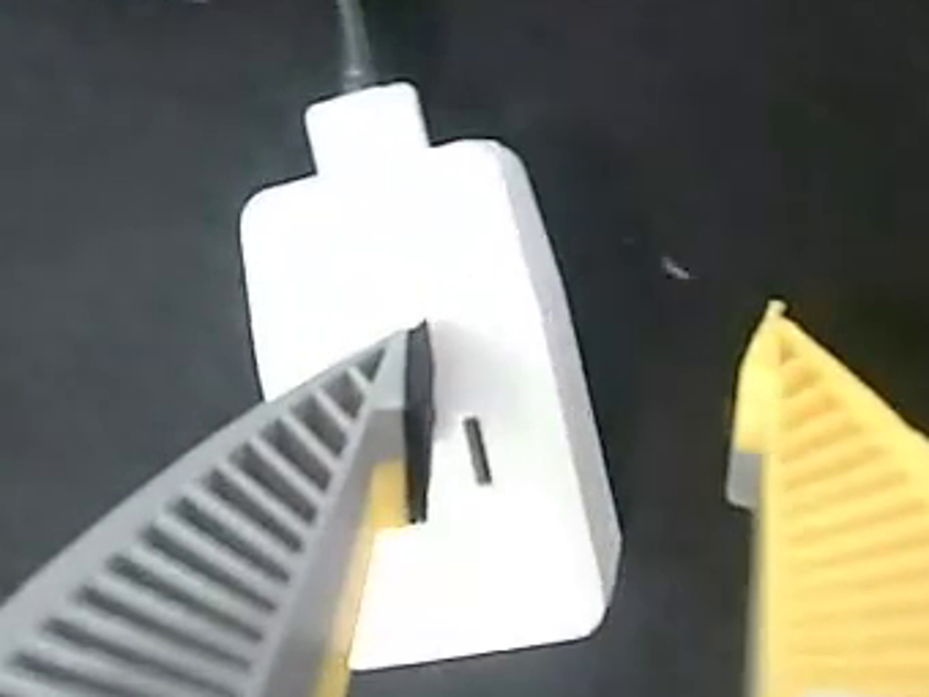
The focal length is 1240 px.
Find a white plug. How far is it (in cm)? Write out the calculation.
Location: (408, 230)
Opposite edges: (352, 96), (491, 653)
Size in the image = √((491 - 352)² + (653 - 96)²) = 574 px
Physical size ≈ 5.6 cm
Distance from the camera = focal length × physical size / size in the image = 1240 × 5.6 / 574 = 12.1 cm
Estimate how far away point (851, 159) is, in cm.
12.8
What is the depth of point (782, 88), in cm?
12.8
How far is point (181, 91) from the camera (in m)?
0.134
